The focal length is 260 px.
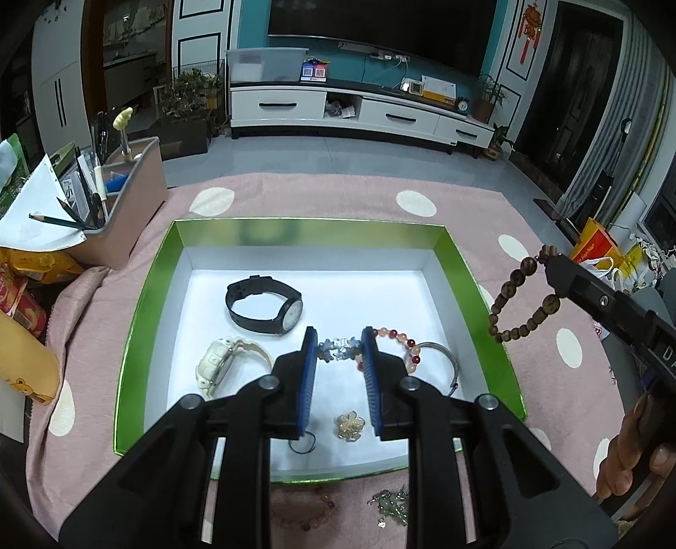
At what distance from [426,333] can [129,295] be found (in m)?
0.331

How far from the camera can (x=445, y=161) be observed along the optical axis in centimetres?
173.6

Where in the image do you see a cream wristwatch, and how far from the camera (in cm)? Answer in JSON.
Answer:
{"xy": [224, 365], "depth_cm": 17.4}

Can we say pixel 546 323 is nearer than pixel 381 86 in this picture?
Yes

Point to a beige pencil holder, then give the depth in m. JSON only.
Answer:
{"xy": [127, 211], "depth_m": 0.239}

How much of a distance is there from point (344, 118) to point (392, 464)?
5.924ft

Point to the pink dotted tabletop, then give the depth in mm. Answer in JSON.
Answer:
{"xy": [338, 199], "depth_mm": 382}

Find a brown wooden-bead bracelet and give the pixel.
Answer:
[522,292]

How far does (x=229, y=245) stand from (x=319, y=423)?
0.182 meters

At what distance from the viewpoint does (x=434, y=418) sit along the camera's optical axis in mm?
62

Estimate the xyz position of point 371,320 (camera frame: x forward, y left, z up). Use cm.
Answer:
(25.3, -3.3, -5.2)

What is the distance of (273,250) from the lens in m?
0.252

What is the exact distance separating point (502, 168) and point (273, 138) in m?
2.063

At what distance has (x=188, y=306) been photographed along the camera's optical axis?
8.99 inches

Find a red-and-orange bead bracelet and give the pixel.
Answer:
(403, 340)

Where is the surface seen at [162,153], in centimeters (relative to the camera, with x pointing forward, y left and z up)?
(122.4, 108.7, 70.6)

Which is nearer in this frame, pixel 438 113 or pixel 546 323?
pixel 546 323

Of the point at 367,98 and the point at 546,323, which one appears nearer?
the point at 546,323

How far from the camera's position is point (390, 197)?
41.0 cm

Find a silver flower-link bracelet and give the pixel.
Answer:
(338, 349)

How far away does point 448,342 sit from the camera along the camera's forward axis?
0.797 ft

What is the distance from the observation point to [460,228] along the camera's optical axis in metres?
0.387

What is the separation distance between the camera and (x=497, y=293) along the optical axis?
30.5cm
